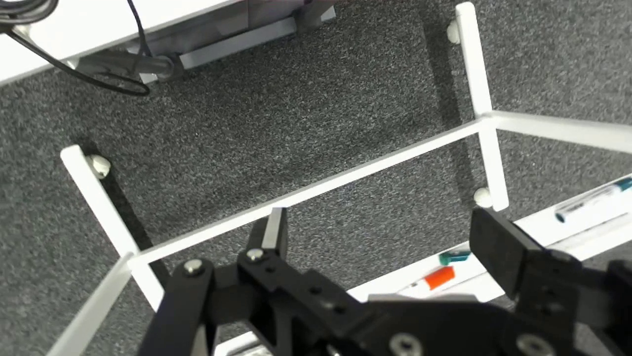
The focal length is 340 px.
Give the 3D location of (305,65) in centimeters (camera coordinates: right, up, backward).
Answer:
(-1.7, 37.1, -112.0)

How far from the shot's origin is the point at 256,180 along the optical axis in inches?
47.10

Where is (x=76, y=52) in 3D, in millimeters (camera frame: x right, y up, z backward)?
(-243, 130, -350)

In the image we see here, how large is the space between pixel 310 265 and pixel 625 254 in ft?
4.946

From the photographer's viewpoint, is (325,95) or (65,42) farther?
(325,95)

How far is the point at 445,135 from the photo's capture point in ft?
3.775

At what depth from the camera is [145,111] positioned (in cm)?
107.6

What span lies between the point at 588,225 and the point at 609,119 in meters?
1.218

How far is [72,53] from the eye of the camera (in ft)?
1.149

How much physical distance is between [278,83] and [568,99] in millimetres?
1126

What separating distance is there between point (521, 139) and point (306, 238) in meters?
0.931

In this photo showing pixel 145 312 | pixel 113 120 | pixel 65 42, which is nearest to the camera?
pixel 65 42

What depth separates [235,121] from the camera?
113.0 cm

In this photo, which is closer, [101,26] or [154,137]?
[101,26]

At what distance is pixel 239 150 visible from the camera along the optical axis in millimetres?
1158

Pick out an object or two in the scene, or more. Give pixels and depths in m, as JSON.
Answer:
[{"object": "orange-capped marker", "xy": [438, 278], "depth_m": 0.471}, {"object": "white tabletop", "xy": [98, 25], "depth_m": 0.347}, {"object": "green cap", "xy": [454, 256], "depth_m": 0.471}]

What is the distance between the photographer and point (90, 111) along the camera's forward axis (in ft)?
3.446

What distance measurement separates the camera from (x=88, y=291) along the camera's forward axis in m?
1.202
